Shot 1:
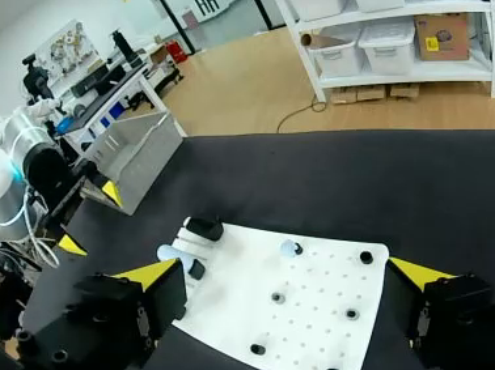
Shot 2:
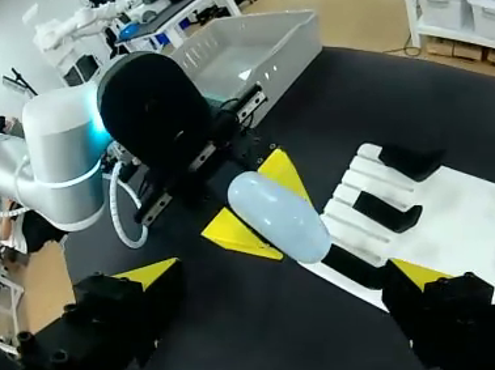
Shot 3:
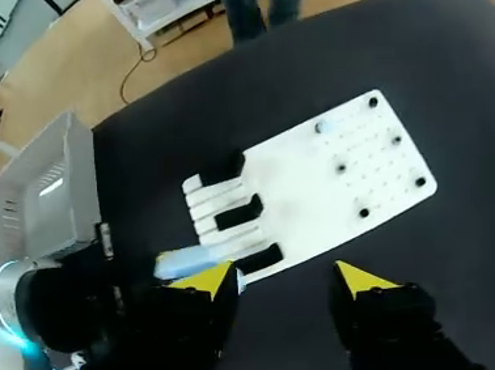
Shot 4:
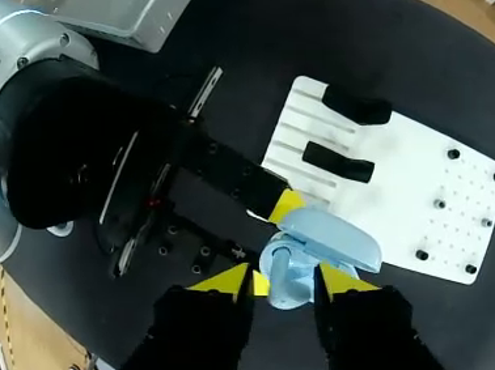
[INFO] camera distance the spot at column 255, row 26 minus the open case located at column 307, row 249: 17.4 cm
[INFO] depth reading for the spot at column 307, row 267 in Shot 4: 12.3 cm
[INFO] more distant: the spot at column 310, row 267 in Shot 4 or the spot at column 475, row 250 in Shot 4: the spot at column 475, row 250 in Shot 4
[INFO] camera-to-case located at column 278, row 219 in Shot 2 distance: 11.3 cm
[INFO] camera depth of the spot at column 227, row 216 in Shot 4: 29.5 cm
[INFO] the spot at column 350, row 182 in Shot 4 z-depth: 26.9 cm
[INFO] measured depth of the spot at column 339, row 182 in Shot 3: 31.9 cm
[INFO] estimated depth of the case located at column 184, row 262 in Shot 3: 16.9 cm
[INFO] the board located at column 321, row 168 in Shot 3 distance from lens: 32.9 cm
